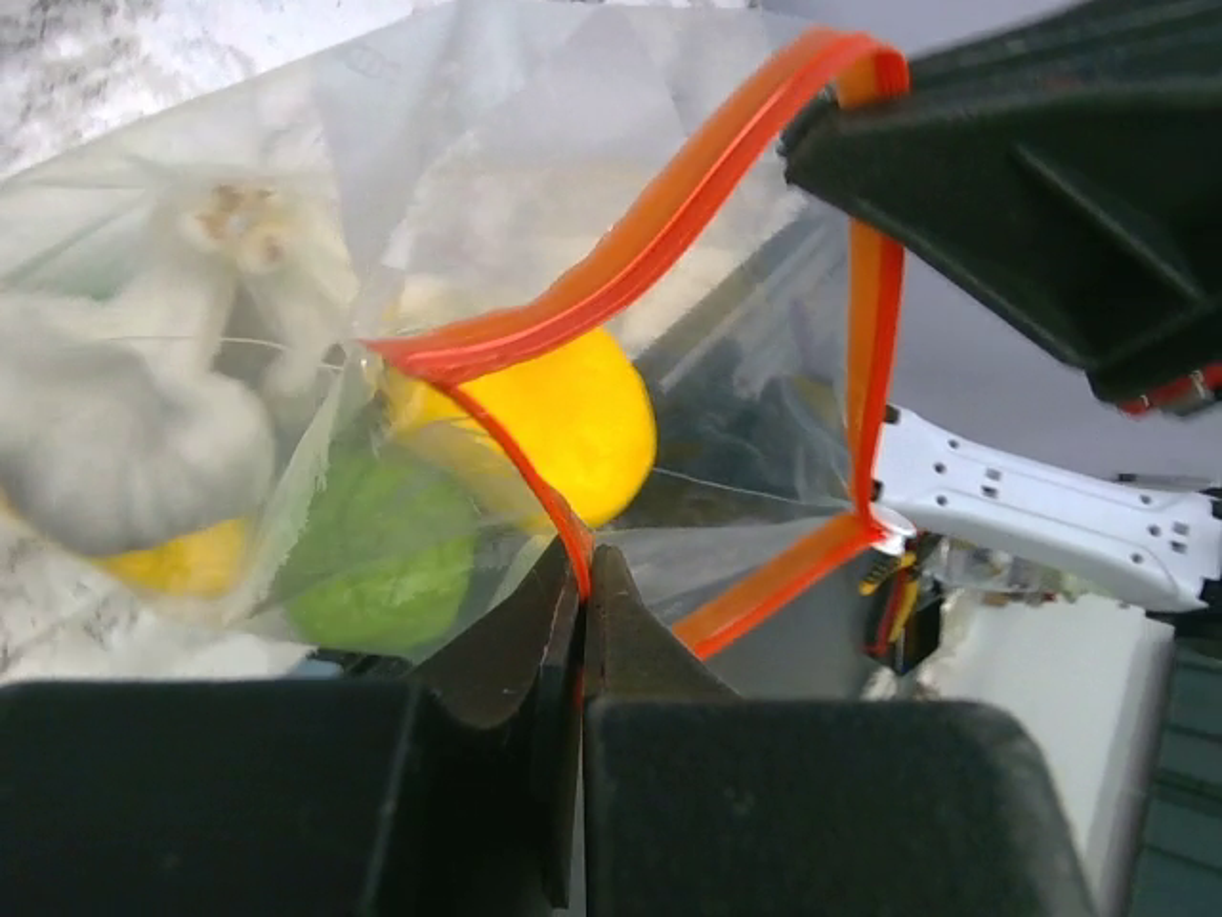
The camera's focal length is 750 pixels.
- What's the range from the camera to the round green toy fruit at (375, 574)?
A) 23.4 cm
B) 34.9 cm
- A
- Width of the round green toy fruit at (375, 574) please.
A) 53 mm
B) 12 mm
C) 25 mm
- A
